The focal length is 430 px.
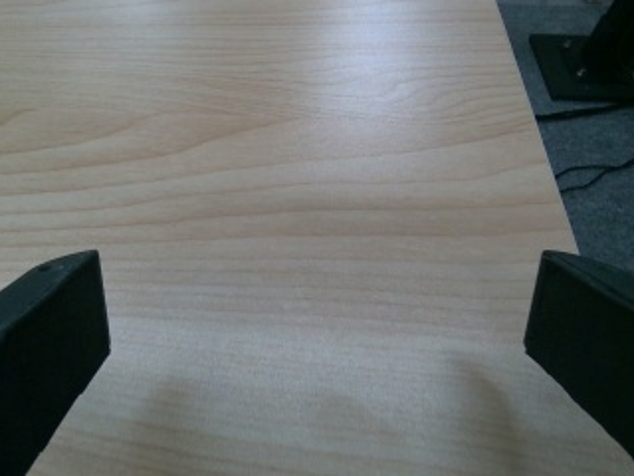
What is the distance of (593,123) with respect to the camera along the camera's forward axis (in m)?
1.217

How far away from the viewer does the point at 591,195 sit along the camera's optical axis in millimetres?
1084

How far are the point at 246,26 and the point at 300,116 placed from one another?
0.070 m

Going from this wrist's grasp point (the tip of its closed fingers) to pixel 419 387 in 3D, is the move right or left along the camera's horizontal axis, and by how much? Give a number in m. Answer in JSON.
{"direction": "right", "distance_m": 0.026}

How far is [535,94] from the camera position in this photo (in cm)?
128.3

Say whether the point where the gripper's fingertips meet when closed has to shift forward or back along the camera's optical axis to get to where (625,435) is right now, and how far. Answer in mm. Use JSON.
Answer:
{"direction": "back", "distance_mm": 39}

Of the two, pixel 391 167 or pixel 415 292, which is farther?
pixel 391 167

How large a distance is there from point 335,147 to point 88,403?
11.2 centimetres

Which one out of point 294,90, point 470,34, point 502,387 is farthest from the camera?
point 470,34

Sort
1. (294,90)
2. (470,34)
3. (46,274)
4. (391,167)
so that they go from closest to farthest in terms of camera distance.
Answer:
(46,274), (391,167), (294,90), (470,34)

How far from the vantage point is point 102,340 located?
0.083 m

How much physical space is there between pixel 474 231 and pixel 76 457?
125 mm

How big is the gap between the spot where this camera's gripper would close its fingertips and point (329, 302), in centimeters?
1.6

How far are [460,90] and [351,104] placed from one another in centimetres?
4.4

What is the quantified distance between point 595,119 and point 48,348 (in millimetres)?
1446

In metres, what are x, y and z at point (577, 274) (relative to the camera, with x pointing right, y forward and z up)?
(0.046, 0.080, -0.007)

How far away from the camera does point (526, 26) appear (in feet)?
4.782

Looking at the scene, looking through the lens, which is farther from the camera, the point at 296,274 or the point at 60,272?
the point at 296,274

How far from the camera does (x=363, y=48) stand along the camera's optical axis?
19.2 centimetres

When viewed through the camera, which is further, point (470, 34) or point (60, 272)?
point (470, 34)

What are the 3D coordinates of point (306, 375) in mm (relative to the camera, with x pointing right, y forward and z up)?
(-3, 110, -35)

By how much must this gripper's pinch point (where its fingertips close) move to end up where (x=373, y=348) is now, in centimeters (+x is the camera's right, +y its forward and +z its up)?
(1.6, 0.2, -2.3)

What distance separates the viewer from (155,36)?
0.645ft

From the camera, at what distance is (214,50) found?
0.191m

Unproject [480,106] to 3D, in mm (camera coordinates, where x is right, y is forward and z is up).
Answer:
(62, 170, 51)

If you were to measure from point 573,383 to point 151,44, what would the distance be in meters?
0.203

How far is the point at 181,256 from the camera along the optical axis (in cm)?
12.9
